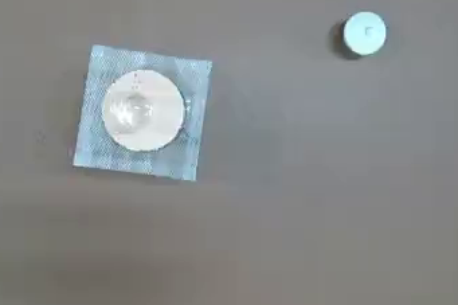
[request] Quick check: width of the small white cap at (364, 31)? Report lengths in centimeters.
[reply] I'd say 5.3 centimeters.
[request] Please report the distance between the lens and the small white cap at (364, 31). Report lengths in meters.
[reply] Approximately 0.634 meters.
